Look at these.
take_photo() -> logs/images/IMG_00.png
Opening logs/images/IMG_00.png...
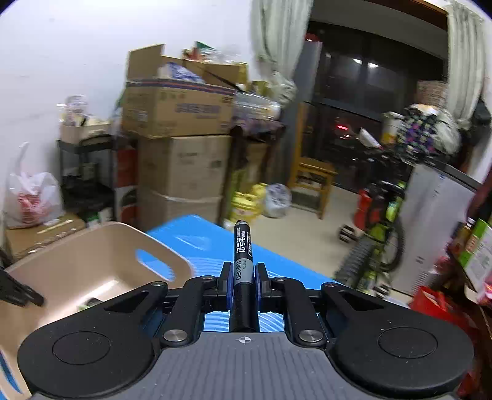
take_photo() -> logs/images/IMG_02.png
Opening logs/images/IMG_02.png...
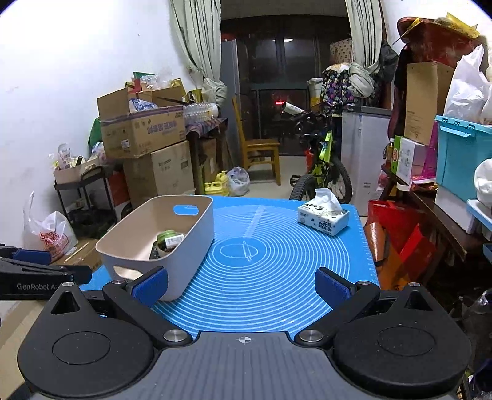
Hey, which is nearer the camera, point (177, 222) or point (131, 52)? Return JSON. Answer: {"estimate": "point (177, 222)"}
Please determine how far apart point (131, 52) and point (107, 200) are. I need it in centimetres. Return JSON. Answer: {"estimate_cm": 146.7}
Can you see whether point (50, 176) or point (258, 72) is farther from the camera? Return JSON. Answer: {"estimate": "point (258, 72)"}
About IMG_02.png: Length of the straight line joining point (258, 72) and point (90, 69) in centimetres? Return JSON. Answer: {"estimate_cm": 236.9}
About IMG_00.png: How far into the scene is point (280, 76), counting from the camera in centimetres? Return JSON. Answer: {"estimate_cm": 154.7}
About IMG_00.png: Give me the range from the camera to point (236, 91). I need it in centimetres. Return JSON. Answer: {"estimate_cm": 104.7}
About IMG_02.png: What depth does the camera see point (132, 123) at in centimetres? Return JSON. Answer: {"estimate_cm": 95.4}
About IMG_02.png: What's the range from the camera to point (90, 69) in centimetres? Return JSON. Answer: {"estimate_cm": 116.9}
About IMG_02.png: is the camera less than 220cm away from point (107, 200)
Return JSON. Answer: {"estimate": true}
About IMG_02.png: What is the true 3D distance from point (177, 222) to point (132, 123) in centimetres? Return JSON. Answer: {"estimate_cm": 64.7}
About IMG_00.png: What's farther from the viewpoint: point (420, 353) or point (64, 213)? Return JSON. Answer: {"estimate": "point (64, 213)"}
